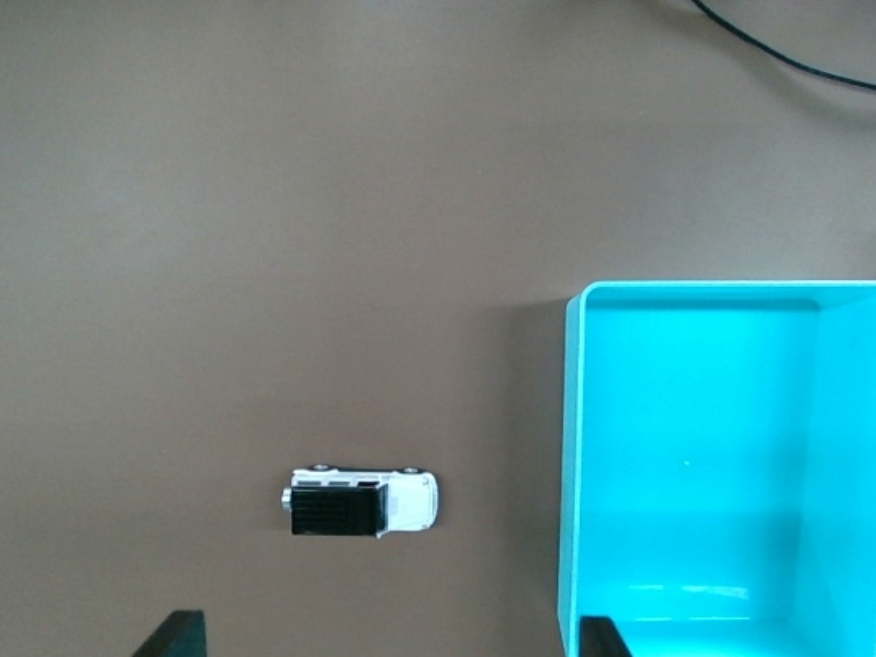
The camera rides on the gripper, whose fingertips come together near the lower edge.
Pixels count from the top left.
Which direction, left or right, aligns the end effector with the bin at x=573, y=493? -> Easy: right.
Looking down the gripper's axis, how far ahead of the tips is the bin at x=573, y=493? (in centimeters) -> 31.1 centimeters ahead.
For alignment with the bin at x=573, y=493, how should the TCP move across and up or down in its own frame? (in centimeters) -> Shift 11.6 centimeters right and 5.1 centimeters down.
